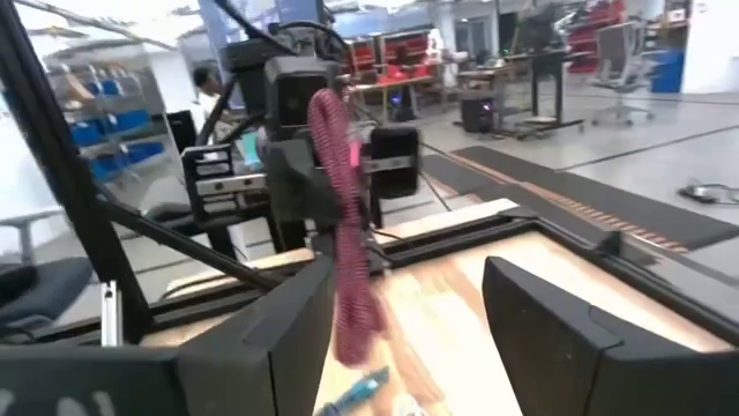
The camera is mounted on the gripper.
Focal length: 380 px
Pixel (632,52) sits 4.31 m from the camera.
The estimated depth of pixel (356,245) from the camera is 0.23 m.
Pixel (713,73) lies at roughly 4.58 m from the camera.
